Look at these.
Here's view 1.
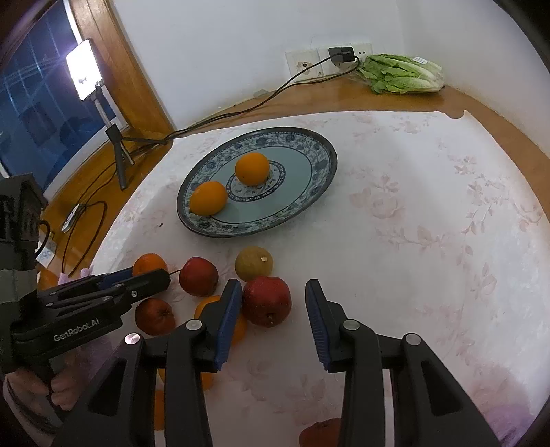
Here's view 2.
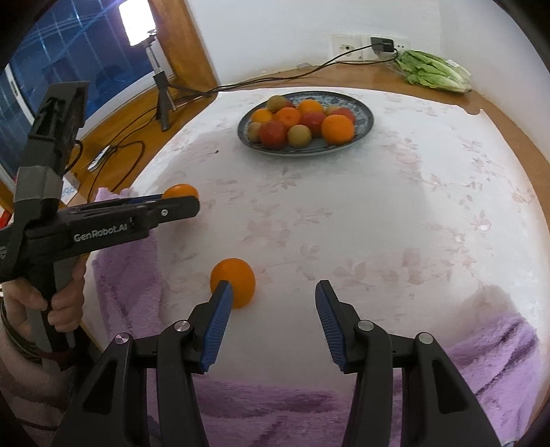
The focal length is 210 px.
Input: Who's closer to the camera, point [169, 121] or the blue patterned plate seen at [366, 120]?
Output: the blue patterned plate seen at [366, 120]
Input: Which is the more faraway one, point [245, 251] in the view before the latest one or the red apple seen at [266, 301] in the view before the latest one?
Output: point [245, 251] in the view before the latest one
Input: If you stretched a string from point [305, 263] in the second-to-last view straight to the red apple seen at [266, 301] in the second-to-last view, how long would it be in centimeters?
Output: 5.1 centimetres
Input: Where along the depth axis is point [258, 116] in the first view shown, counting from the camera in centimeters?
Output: 37.0 centimetres
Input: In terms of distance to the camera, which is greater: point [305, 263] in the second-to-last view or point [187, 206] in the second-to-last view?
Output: point [187, 206] in the second-to-last view
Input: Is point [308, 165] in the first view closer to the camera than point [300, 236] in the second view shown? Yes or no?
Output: no
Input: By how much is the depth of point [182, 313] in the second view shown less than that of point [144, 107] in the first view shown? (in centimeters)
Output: 21.9 centimetres
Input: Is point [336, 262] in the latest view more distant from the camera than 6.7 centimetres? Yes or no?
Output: yes
